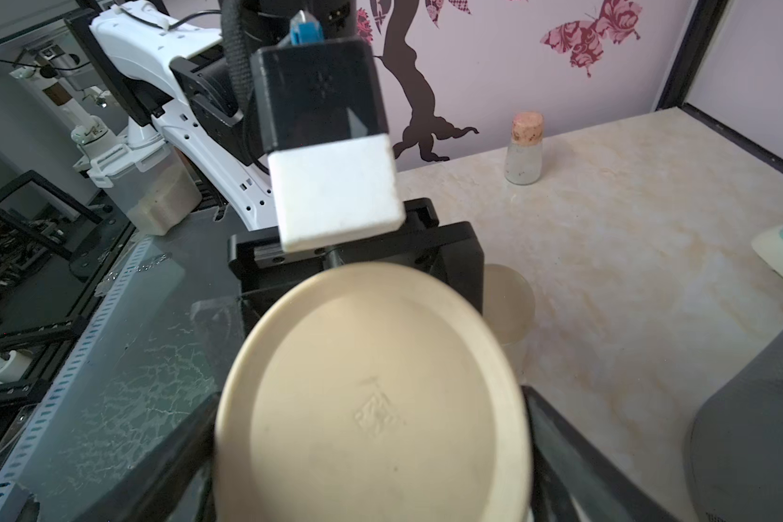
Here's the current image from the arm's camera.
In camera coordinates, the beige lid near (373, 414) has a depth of 3.0 inches.
